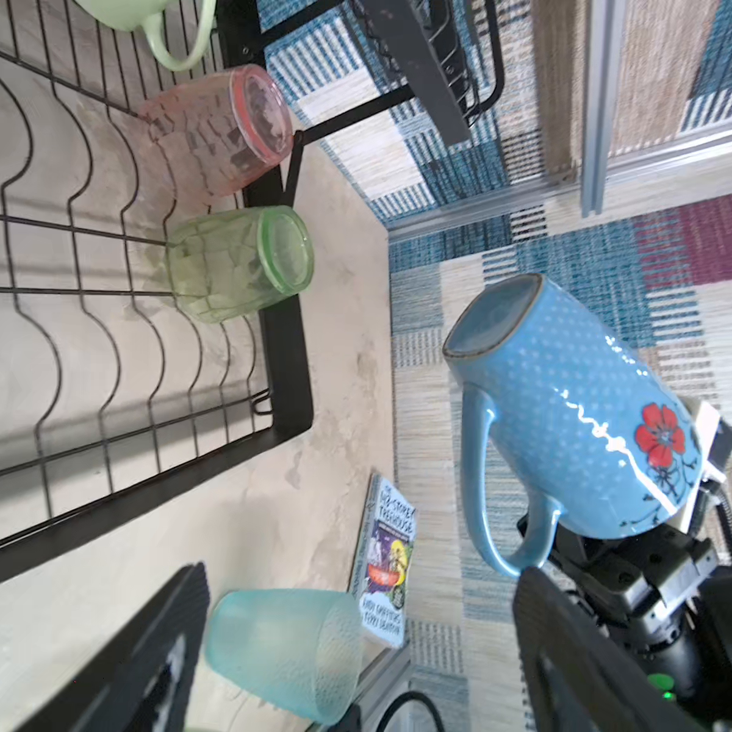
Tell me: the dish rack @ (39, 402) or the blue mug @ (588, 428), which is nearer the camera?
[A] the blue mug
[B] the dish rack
A
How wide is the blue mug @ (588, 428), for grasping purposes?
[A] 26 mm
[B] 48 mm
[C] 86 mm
C
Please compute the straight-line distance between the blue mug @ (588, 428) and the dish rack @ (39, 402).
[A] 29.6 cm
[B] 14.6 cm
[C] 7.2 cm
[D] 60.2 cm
A
